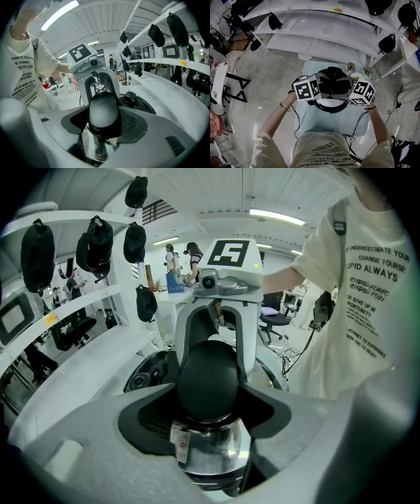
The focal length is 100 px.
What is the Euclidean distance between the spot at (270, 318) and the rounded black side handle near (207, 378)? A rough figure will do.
Roughly 1.69 m.
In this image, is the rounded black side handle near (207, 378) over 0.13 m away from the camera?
Nope.
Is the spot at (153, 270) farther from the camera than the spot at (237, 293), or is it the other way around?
The spot at (153, 270).
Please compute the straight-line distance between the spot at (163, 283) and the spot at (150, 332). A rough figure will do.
Roughly 4.22 m.
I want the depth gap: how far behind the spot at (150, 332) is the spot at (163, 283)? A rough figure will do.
Roughly 3.21 m.
